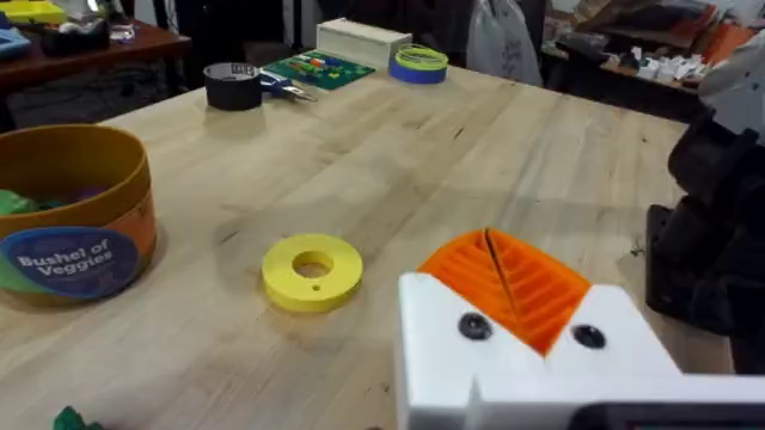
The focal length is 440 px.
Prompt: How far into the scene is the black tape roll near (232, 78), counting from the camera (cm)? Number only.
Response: 66.4

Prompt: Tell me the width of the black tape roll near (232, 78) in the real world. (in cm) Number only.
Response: 8.0

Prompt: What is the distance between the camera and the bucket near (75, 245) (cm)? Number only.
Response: 30.6

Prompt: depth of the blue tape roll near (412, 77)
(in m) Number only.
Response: 0.860

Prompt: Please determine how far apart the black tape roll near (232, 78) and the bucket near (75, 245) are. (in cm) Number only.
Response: 42.7

